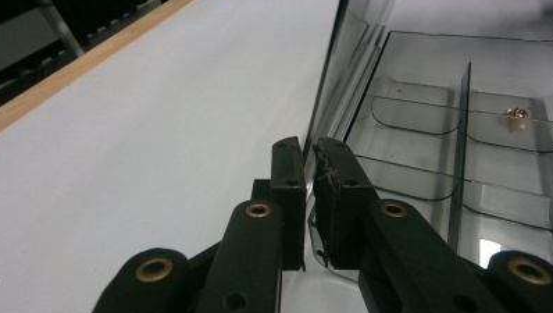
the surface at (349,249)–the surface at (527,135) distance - 0.18 m.
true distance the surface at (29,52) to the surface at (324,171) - 1.85 m.
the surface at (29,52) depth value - 1.42 m.
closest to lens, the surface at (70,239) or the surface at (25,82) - The surface at (70,239).
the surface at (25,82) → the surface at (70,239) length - 1.87 m.
